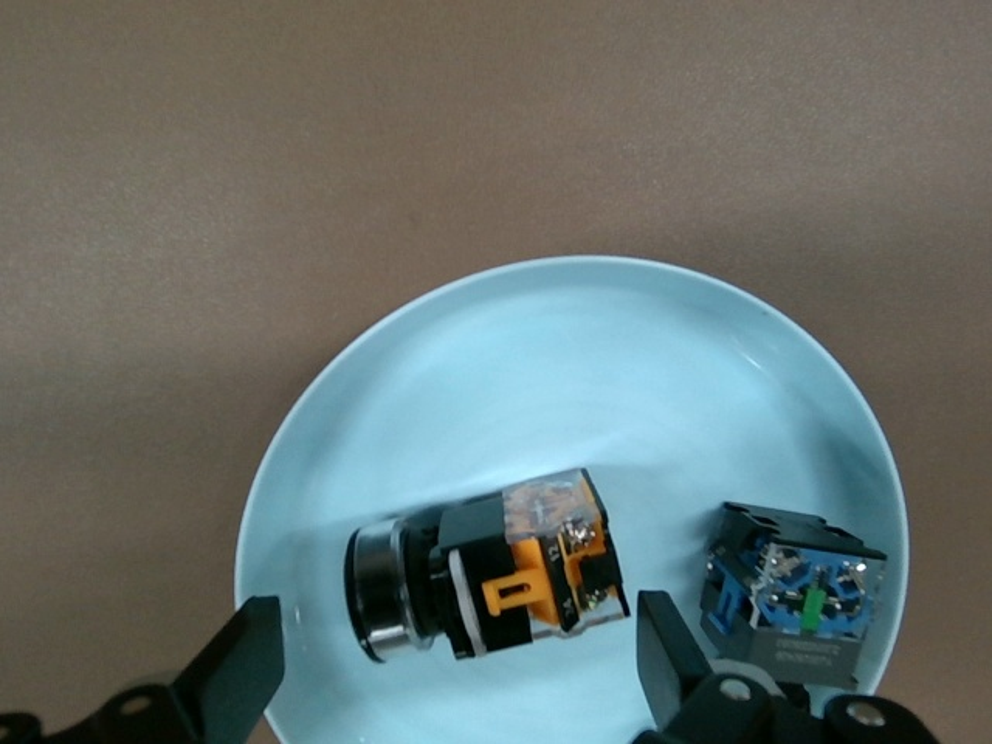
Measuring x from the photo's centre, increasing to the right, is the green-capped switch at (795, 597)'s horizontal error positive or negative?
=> positive
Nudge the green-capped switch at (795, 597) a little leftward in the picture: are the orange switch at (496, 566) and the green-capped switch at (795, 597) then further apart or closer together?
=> closer together
